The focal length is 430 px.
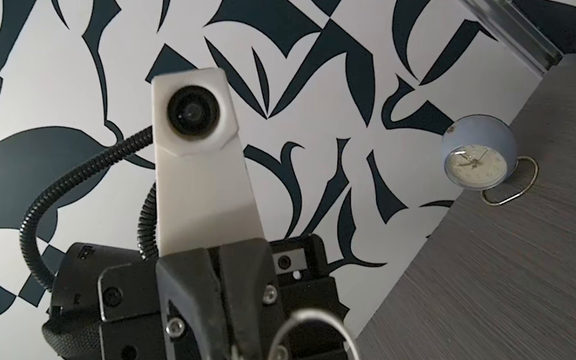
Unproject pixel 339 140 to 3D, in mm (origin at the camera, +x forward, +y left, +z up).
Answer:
(675, -75, 58)

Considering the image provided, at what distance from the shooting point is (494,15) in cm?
65.3

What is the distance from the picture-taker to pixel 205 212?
0.180 metres

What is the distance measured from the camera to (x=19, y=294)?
629 millimetres

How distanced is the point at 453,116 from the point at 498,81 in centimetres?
8.5

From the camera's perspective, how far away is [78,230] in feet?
2.051

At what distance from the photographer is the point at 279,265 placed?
19.8 cm

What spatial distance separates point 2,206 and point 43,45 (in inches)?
8.92

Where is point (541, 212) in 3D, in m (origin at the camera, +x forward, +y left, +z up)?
(0.525, -0.288, -0.035)

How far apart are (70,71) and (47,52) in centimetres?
3.7

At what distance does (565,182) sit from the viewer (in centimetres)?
52.0

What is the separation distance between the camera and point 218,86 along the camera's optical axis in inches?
6.87

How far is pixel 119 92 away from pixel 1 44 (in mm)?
163

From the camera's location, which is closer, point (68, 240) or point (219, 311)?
point (219, 311)

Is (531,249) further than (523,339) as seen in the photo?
Yes

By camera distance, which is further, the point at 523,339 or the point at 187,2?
the point at 187,2

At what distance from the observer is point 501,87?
0.709 m

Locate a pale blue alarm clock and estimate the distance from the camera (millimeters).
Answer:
(477, 157), 555 millimeters
